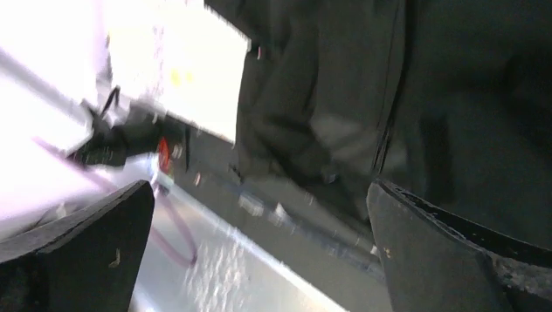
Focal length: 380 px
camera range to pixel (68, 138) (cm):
47.2
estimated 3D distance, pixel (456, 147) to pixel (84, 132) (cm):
44.2
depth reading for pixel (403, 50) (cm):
24.5
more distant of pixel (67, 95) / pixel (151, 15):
pixel (151, 15)
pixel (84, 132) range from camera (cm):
48.1
